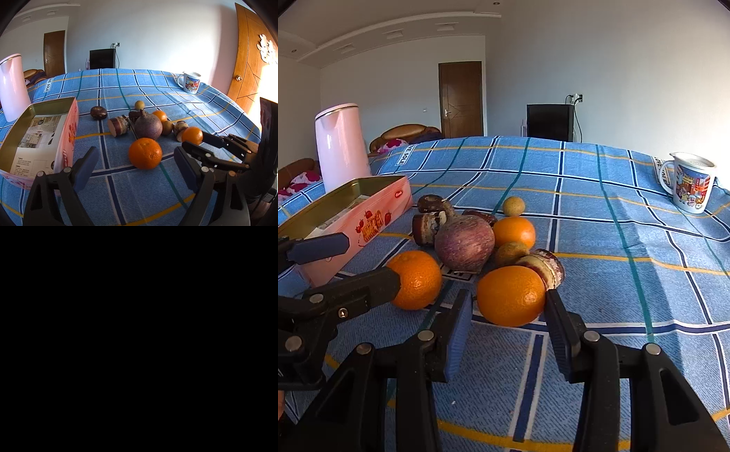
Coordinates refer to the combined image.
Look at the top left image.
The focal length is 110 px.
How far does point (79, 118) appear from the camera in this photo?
0.223 m

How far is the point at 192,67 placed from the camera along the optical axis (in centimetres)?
98.9

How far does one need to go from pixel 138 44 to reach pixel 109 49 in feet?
1.499

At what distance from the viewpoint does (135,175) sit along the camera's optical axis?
0.431 feet

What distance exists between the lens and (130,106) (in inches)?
11.35

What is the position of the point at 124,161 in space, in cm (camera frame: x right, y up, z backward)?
(-1.7, -6.2, -14.9)

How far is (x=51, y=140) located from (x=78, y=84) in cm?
27.5

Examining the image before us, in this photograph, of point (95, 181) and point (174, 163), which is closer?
point (95, 181)

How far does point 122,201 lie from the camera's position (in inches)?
3.82

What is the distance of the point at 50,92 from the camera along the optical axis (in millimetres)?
311

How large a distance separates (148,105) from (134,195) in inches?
9.62

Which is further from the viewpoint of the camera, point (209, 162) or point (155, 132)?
point (155, 132)

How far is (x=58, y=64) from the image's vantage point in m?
2.899

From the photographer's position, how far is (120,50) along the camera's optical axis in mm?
1480

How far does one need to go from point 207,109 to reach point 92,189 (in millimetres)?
416

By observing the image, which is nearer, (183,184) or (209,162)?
(209,162)

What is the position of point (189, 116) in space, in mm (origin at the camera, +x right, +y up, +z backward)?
(147, 7, -267)
